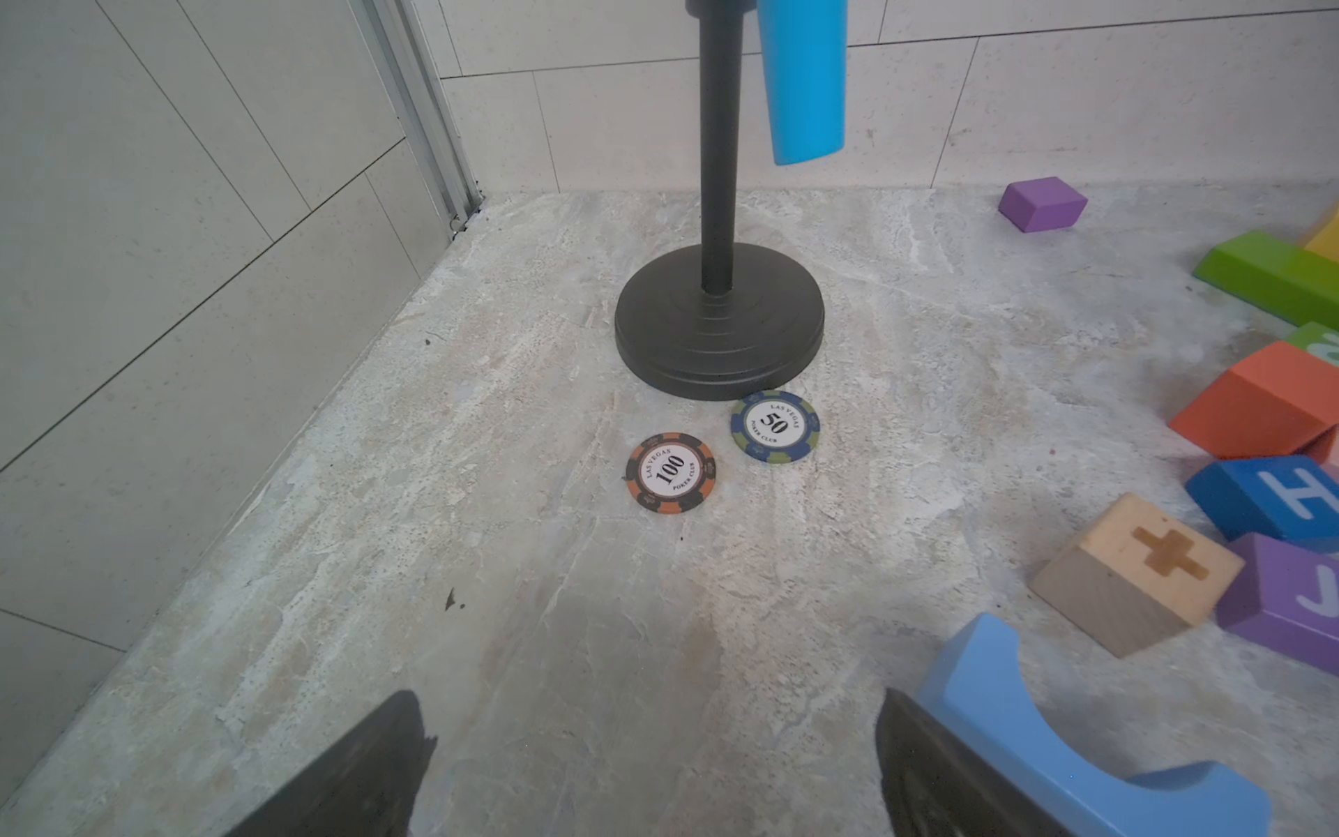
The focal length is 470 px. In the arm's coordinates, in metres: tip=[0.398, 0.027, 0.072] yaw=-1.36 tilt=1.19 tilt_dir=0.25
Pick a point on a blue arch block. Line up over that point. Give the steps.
Blue arch block: at (1029, 710)
Where the gripper would land: (671, 762)
Error right in the image: about 0.091 m
Error up in the image: about 0.004 m
Image right, in the arm's axes = (cos(yaw), sin(yaw)) = (cos(-1.36), sin(-1.36)) = (0.209, -0.978)
Image up, in the arm's axes = (-sin(yaw), cos(yaw)) = (0.978, 0.209)
Move = error right * image right + error up * image up = 0.091 * (0.209, -0.978) + 0.004 * (0.978, 0.209) = (0.023, -0.088) m
New position = tip + move = (0.398, 0.027) + (0.023, -0.088) = (0.421, -0.061) m
Distance to move = sqrt(0.023^2 + (-0.088)^2) = 0.091 m
Already lined up (within 0.02 m)? 0.091 >= 0.02, so no
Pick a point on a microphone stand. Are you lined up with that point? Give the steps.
Microphone stand: at (720, 326)
Where the gripper would land: (671, 762)
Error right in the image: about 0.032 m
Error up in the image: about 0.172 m
Image right, in the arm's axes = (cos(yaw), sin(yaw)) = (cos(-1.36), sin(-1.36)) = (0.209, -0.978)
Image up, in the arm's axes = (-sin(yaw), cos(yaw)) = (0.978, 0.209)
Move = error right * image right + error up * image up = 0.032 * (0.209, -0.978) + 0.172 * (0.978, 0.209) = (0.175, 0.005) m
New position = tip + move = (0.398, 0.027) + (0.175, 0.005) = (0.573, 0.032) m
Distance to move = sqrt(0.175^2 + 0.005^2) = 0.175 m
Lined up (within 0.02 m)? 0.175 >= 0.02, so no
